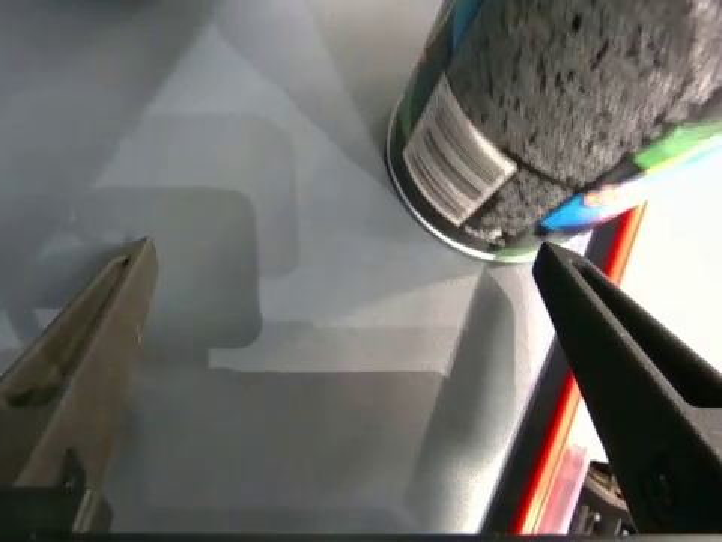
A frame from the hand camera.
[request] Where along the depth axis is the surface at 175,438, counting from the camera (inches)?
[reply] 4.8
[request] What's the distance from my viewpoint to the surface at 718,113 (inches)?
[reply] 3.5
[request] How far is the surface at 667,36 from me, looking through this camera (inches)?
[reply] 3.1
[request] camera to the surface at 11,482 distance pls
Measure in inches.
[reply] 2.4
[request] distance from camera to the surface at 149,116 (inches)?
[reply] 5.8
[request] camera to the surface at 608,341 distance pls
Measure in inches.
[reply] 3.9
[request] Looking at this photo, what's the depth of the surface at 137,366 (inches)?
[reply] 5.0
